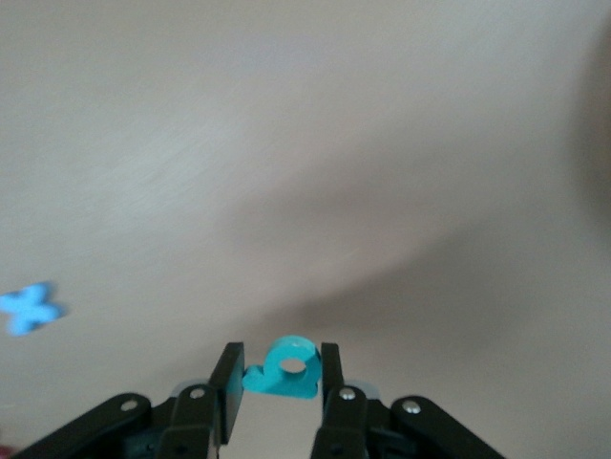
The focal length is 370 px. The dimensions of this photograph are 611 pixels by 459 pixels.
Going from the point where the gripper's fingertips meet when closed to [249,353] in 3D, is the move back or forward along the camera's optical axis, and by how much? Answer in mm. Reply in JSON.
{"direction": "forward", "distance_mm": 51}

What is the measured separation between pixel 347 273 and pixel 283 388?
0.260ft

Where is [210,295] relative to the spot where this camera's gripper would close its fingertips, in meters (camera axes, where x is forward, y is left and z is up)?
(0.045, 0.044, 0.024)

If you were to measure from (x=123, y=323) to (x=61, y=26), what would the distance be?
6.33 inches

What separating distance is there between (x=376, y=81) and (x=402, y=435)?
0.17 meters

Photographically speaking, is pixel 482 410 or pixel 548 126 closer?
pixel 548 126

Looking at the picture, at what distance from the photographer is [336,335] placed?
0.705 ft

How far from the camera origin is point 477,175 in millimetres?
205

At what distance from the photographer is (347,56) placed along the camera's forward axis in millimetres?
194

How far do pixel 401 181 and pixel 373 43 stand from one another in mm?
74

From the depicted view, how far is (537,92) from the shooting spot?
200 mm

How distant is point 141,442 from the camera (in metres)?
0.10

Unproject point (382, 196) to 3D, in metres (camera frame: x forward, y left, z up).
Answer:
(0.205, -0.041, 0.019)

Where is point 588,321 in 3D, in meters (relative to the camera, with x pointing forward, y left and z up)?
(0.219, -0.168, -0.054)

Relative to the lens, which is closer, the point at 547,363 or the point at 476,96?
the point at 476,96

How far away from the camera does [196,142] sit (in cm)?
19.8

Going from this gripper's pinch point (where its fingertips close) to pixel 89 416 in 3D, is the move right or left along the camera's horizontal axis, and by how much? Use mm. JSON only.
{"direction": "left", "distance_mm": 52}

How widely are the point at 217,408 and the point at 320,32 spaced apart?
0.593 feet

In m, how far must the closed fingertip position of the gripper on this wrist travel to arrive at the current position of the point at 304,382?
0.02

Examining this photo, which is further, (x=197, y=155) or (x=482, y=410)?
(x=482, y=410)

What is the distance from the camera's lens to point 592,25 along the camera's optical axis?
0.642 feet

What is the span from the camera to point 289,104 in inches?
7.74

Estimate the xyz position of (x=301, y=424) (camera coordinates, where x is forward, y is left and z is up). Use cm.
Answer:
(22.2, 0.4, -11.6)

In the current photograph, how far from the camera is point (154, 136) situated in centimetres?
19.6

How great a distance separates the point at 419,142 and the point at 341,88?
0.170ft
